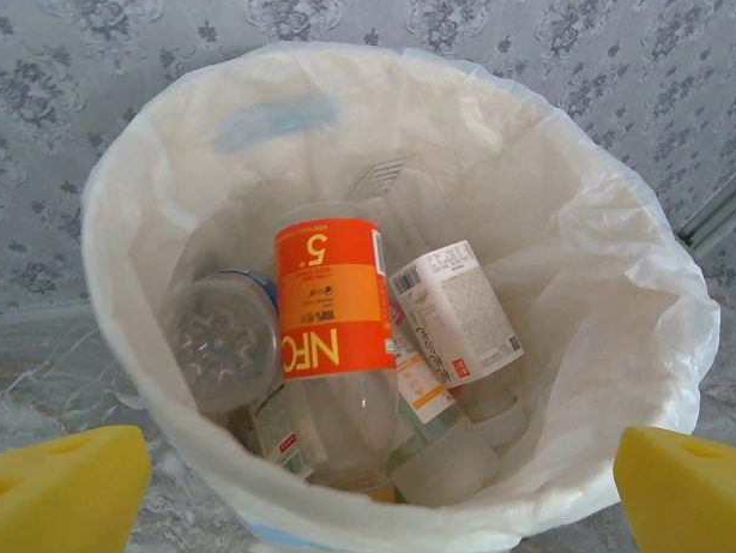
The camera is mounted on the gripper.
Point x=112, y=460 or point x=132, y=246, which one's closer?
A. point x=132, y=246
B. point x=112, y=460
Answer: B
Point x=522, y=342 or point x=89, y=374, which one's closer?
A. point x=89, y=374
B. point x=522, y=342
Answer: B
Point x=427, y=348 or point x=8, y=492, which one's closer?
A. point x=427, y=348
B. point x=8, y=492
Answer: B
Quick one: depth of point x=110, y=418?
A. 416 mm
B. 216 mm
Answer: A
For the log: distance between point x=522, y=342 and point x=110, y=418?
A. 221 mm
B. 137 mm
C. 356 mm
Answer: C
